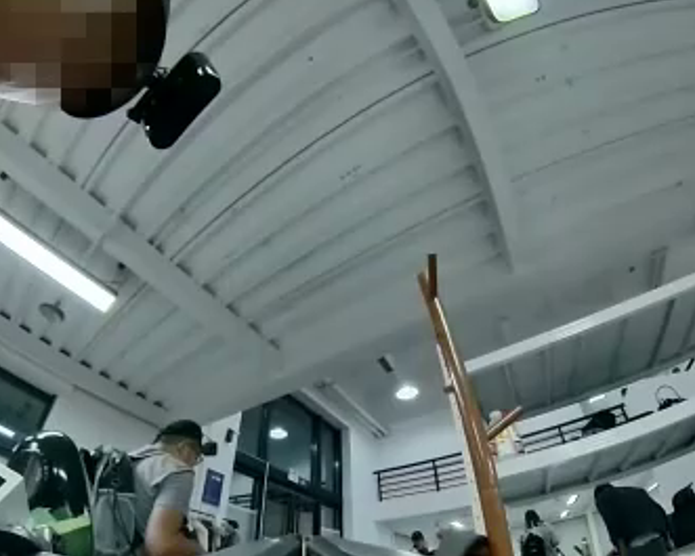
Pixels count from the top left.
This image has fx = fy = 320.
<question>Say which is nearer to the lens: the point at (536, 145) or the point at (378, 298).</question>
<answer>The point at (536, 145).</answer>
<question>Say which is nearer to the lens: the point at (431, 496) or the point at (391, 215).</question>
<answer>The point at (391, 215).</answer>
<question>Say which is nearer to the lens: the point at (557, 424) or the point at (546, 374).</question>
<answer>The point at (546, 374).</answer>
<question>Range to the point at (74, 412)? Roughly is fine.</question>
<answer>7 feet.</answer>
